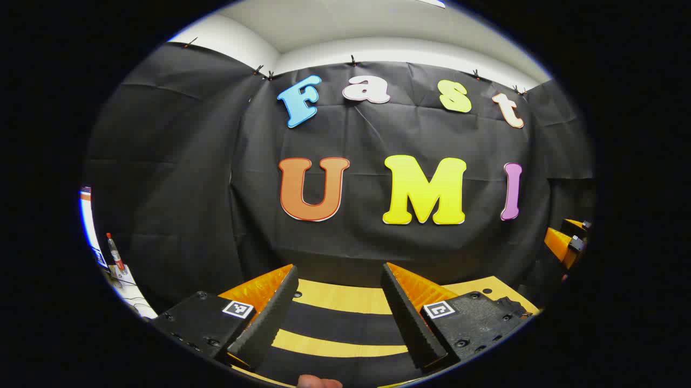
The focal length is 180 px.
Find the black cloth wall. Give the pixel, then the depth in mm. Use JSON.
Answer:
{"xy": [378, 237], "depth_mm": 623}

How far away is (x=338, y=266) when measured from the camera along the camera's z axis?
656mm

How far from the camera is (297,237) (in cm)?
68.9

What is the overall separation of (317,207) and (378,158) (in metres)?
0.325

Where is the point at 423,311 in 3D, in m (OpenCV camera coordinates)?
(0.042, 0.069, 0.065)

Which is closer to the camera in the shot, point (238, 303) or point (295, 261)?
point (238, 303)

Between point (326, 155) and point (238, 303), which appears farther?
point (326, 155)

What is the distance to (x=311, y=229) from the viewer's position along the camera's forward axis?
681 millimetres

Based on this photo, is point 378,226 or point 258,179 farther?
point 258,179

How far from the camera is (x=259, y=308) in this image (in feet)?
0.238

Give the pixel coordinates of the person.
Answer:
(318, 382)

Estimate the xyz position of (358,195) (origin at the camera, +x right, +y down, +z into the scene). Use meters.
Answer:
(0.053, -0.009, 0.649)

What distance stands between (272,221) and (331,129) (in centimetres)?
53.1

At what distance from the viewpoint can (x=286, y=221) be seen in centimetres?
70.9

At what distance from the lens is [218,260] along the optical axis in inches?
24.65

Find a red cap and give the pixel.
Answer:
(109,236)

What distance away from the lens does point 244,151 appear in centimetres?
74.0

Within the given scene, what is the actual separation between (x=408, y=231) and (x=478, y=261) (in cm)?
41.1

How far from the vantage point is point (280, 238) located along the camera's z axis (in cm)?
70.7

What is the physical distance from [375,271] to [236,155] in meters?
0.903
